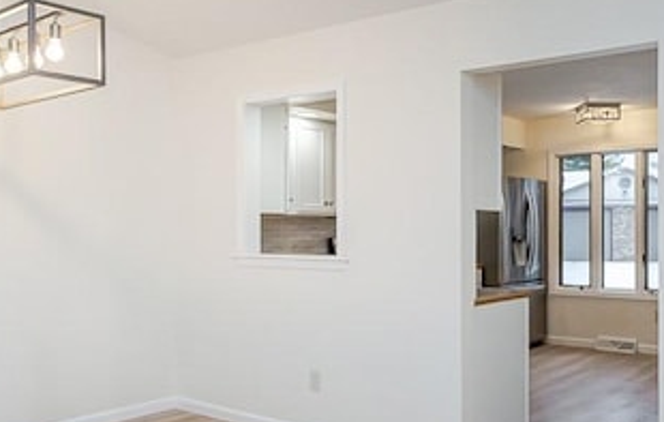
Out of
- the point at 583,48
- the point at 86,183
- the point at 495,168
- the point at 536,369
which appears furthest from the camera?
the point at 536,369

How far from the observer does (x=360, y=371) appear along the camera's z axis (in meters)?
4.14

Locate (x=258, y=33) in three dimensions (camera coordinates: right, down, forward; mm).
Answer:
(-437, -1069, 4661)

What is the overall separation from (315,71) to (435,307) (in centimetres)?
158

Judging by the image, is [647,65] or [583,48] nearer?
[583,48]

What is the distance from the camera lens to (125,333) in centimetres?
504

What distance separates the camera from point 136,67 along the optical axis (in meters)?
5.15

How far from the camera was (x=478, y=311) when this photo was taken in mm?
3850

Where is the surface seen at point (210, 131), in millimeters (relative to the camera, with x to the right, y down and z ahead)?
(-802, -521, 5127)

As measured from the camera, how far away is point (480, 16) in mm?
3688

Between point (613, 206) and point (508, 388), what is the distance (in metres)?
4.20

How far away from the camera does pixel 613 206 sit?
25.1 feet

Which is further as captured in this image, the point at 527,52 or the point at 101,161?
the point at 101,161

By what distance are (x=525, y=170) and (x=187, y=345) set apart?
175 inches

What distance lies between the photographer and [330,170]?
225 inches

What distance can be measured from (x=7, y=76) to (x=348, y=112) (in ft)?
5.96

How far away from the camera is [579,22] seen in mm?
3329

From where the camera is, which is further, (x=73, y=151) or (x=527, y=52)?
(x=73, y=151)

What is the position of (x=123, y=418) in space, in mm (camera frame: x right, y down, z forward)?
(-1383, 1392, 4965)

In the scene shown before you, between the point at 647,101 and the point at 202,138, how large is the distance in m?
4.17

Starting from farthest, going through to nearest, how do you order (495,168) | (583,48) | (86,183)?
(86,183) → (495,168) → (583,48)

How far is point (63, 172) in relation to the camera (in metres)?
4.76

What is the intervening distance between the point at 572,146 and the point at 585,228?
2.89ft
